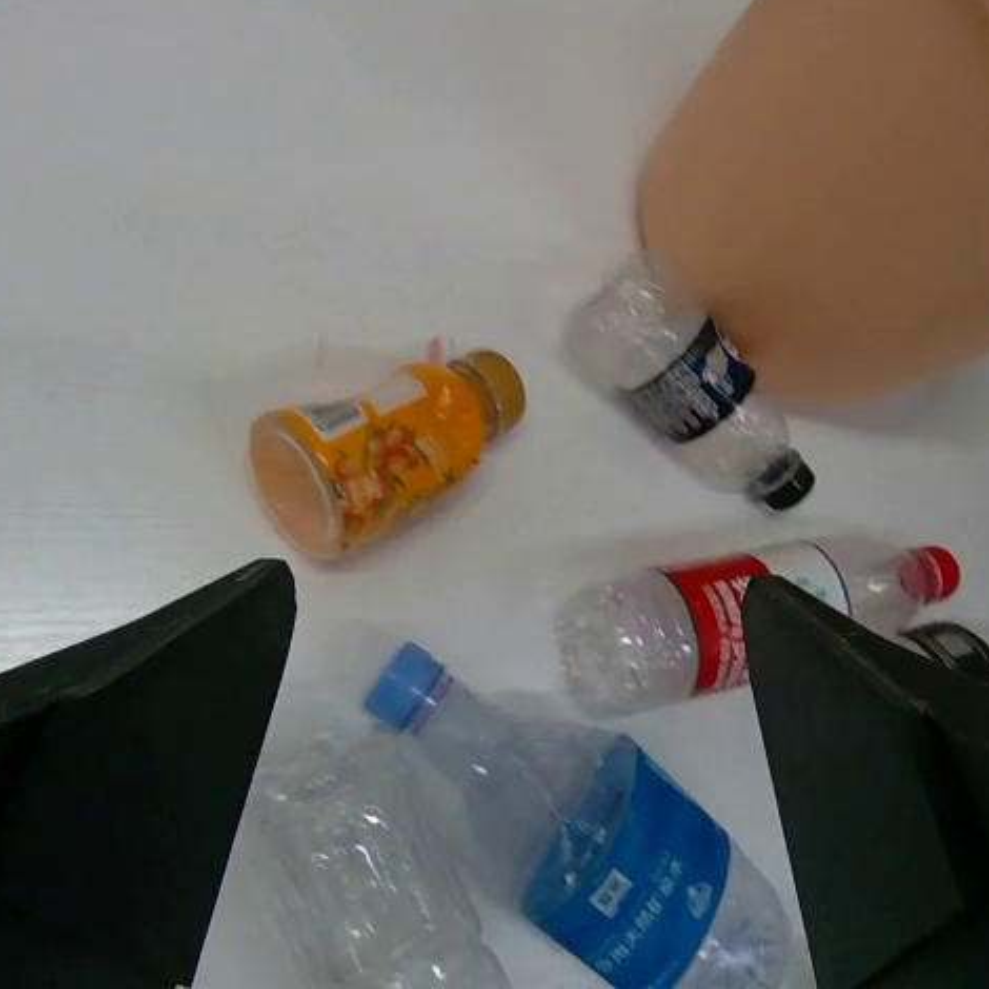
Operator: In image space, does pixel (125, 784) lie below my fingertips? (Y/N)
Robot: Y
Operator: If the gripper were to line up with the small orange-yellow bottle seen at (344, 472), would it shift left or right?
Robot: left
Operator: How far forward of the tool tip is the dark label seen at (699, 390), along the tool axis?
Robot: 8.3 inches
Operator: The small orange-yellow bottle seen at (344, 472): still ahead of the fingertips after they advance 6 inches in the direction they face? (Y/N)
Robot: N
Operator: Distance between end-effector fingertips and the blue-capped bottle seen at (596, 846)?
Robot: 8.1 inches
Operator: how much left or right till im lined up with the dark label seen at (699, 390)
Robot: 3.1 inches right
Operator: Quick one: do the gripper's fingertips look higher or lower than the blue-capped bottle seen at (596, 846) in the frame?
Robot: higher
